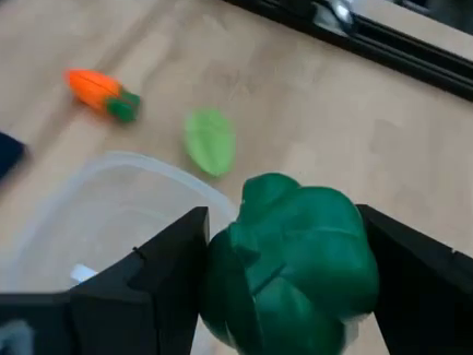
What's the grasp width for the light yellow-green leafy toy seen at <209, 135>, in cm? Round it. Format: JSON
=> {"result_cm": 5}
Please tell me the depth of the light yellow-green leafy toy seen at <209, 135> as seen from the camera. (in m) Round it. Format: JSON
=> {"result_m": 0.39}
